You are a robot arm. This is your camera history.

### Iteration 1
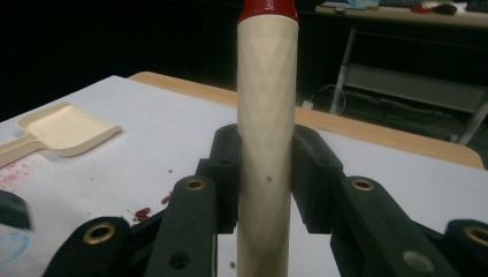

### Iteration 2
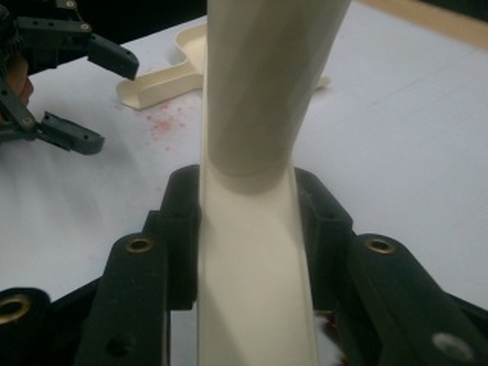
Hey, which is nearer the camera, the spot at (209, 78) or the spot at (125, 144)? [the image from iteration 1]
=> Pretty sure it's the spot at (125, 144).

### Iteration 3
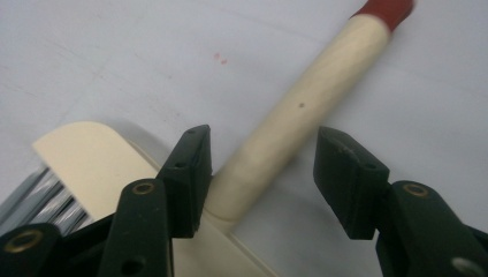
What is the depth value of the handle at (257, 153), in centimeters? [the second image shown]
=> Depth: 8.6 centimetres.
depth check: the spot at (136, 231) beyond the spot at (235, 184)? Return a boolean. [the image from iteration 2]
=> True
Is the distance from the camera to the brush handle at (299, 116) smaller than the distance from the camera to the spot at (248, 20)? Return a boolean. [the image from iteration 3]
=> True
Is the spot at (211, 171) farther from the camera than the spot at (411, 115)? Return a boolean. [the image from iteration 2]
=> False
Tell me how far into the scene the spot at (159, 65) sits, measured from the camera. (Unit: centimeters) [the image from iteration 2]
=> About 37.6 centimetres from the camera.
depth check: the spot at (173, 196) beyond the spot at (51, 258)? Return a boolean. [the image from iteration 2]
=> False
